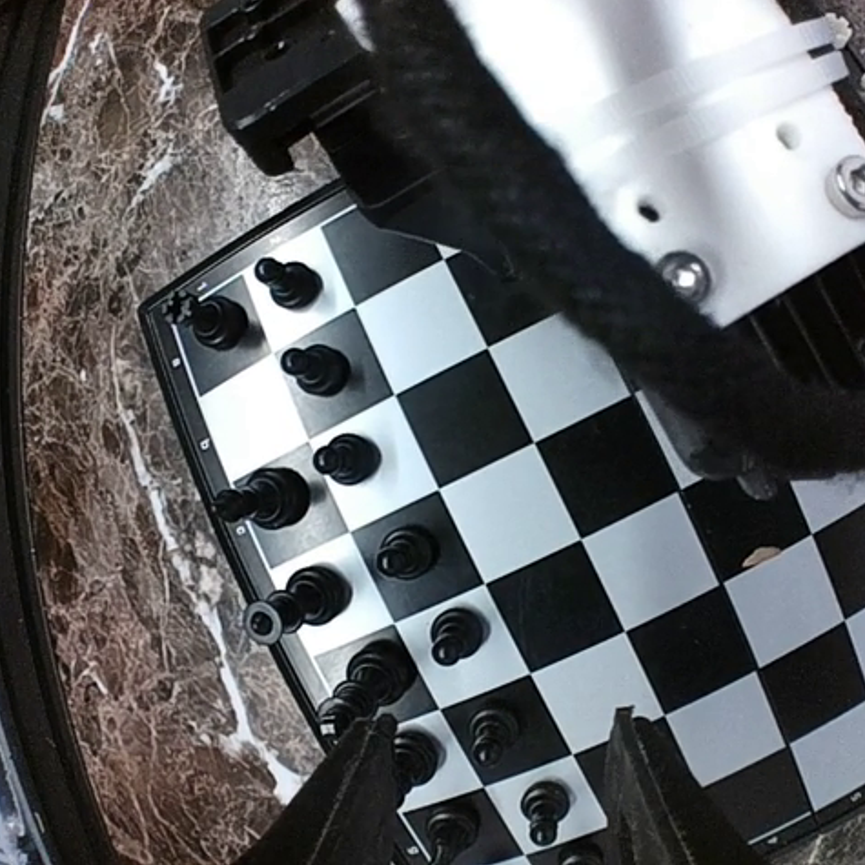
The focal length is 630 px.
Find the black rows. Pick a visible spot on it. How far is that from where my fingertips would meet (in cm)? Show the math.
Where the fingertips would meet: at (500, 748), depth ≈ 9.4 cm
Black rows: at (323, 456), depth ≈ 17.8 cm
Ahead = object depth − fingertip depth = 17.8 − 9.4 = 8.4 cm
Right of the fingertips ≈ -5.2 cm
Down from the fingertips ≈ -4.5 cm
Distance = √(ahead² + right² + down²) = √(8.4² + (-5.2)² + (-4.5)²) = 10.9 cm
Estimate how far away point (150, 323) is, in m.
0.200
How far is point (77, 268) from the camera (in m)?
0.224
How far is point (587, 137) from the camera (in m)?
0.064
